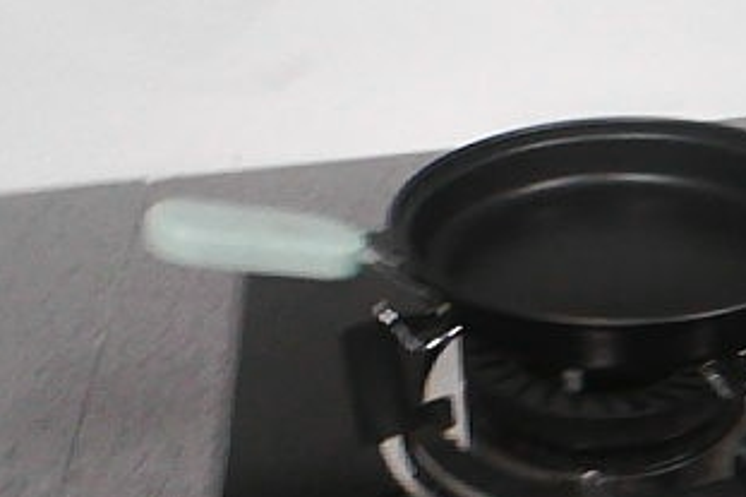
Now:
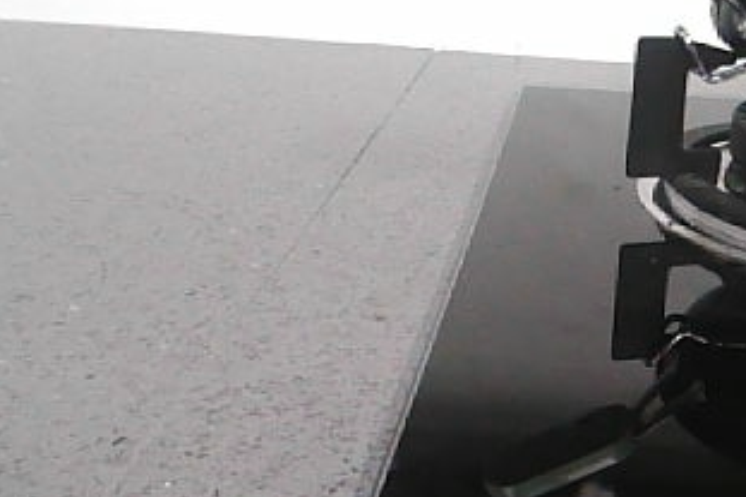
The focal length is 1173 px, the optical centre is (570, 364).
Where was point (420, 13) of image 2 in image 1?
[122, 145]
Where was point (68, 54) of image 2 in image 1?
out of view
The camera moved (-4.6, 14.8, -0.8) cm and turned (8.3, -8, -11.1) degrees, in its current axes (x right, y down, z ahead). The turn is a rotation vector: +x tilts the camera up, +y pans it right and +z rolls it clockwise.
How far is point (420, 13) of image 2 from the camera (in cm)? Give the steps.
Match in image 1: (122, 145)
Lens distortion: small
Corrected for the turn = (122, 145) rotated by (-8.3, 8, 11.1) degrees = (338, 260)
Disparity in y = 260 − 13 = 247 px
Pixels from centre = 260 − 364 = -104 px
Depth = (focal length × move down − pixels from centre × move ahead) ÷ disparity = (1173 × 14.8 − (-104) × (-0.8)) ÷ 247 = (17360.4 − 83.2) ÷ 247 = 17277.2 ÷ 247 = 69.9 cm
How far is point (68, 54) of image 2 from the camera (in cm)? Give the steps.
Match in image 1: out of view, so can't triangulate
Estimated depth ≈ 64.3 cm
